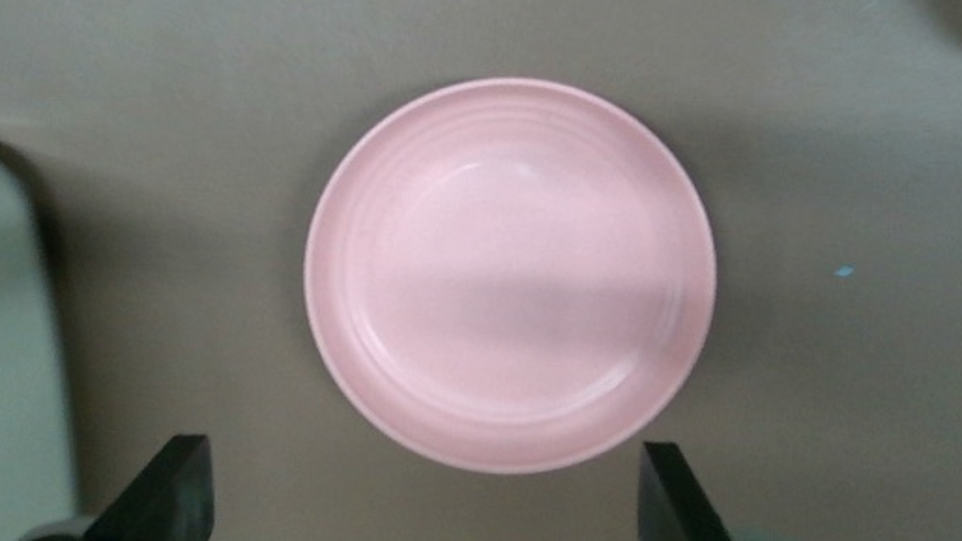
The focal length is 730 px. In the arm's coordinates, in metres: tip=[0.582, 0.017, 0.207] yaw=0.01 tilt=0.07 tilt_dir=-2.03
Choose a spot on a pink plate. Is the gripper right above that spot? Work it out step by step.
Pink plate: pixel (510, 264)
Going straight down, the gripper lands at: (466, 263)
Offset right in the picture ≈ 0.023 m
Offset up in the picture ≈ -0.001 m
Picture right, in the arm's axes = (cos(yaw), sin(yaw)) = (cos(0.01), sin(0.01)) = (1.000, 0.010)
Picture up, in the arm's axes = (-sin(yaw), cos(yaw)) = (-0.010, 1.000)
Move = offset right × picture right + offset up × picture up = 0.023 × (1.000, 0.010) + (-0.001) × (-0.010, 1.000) = (0.023, -0.001) m
Goal = tip + move = (0.582, 0.017) + (0.023, -0.001) = (0.605, 0.016) m
Distance to move = √(0.023² + (-0.001)²) = 0.023 m
Lined up (within 0.02 m)? 0.023 ≥ 0.02, so no
